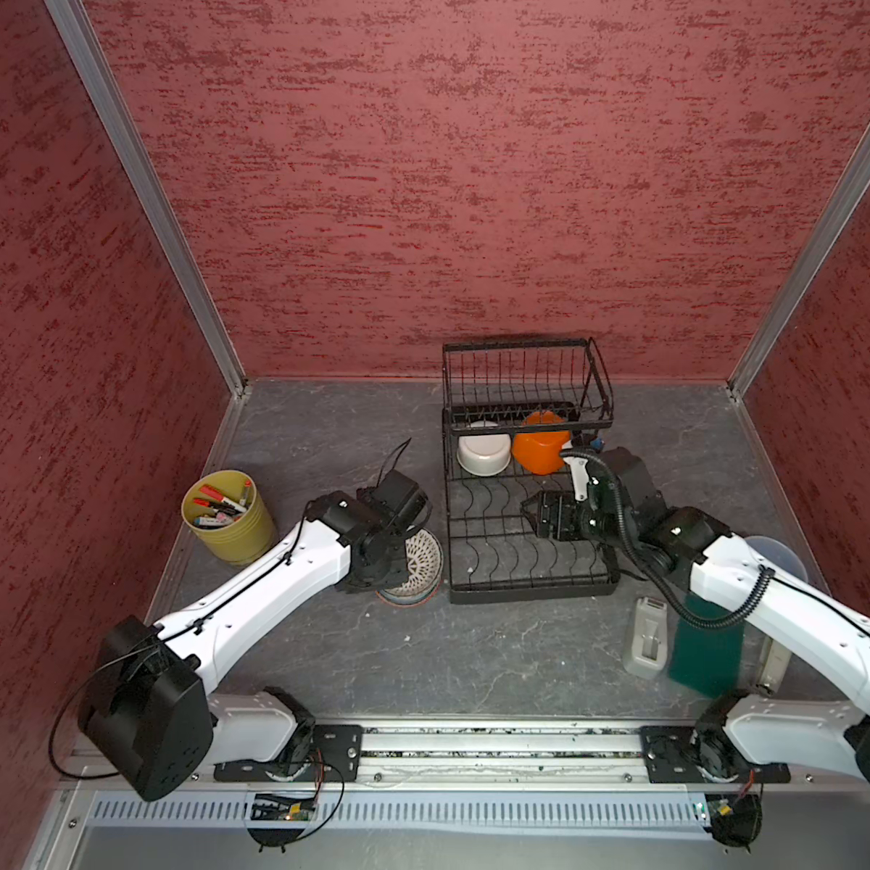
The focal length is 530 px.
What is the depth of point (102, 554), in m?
0.809
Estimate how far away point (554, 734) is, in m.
0.785
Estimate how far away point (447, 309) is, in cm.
110.9
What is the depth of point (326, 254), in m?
1.011
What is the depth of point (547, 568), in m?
0.930
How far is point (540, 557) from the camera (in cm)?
93.3
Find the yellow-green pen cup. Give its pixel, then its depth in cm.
(224, 509), 90.4 cm
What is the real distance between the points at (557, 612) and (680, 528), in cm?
38.7
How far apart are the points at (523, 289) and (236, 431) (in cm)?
69.3
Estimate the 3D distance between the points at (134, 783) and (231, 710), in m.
0.122
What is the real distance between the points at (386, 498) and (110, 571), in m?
0.522
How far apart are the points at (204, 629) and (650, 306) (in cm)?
100.3
